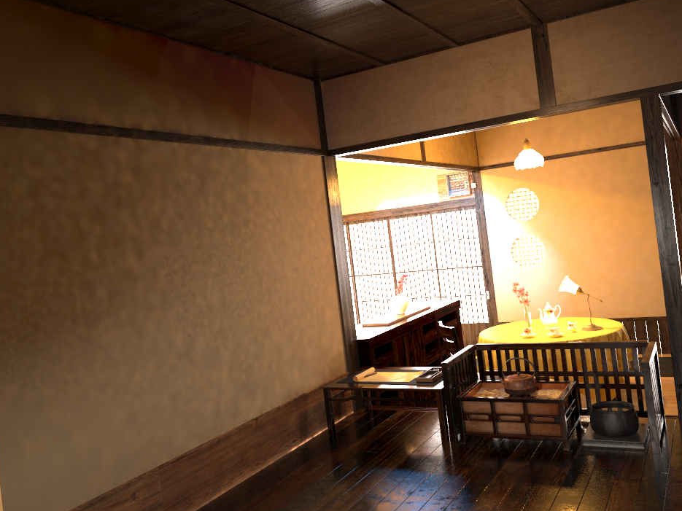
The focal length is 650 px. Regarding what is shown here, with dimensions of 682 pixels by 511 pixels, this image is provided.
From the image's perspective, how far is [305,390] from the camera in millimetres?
4543

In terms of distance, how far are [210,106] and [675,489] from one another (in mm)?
3214

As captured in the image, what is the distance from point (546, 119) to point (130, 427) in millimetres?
6471

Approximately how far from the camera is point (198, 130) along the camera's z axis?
3795 mm

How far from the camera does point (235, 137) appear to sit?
161 inches

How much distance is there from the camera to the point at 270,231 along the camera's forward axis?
4.34 metres

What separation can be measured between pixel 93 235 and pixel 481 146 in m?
6.24

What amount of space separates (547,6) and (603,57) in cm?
50

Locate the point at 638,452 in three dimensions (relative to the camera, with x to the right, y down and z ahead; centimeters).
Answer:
(163, 108, 358)

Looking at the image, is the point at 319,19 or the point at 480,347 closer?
the point at 319,19

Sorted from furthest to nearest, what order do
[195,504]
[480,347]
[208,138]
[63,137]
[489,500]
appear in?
[480,347] → [208,138] → [195,504] → [489,500] → [63,137]

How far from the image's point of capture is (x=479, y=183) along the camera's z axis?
8443 millimetres

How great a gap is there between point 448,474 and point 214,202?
2.05m

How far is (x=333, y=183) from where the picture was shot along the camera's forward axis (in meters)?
5.09

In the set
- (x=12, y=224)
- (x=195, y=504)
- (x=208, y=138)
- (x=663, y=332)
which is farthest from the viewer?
(x=663, y=332)

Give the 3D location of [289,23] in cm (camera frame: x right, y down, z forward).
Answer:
(-29, -132, 364)

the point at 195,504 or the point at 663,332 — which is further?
the point at 663,332

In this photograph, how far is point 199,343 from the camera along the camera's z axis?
366 centimetres

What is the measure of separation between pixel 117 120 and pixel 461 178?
5.96m

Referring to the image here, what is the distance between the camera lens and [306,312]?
463 cm

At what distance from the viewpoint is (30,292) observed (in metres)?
2.79

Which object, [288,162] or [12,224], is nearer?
[12,224]

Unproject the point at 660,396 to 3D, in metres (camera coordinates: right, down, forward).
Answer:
(1.94, 0.86, 3.95)
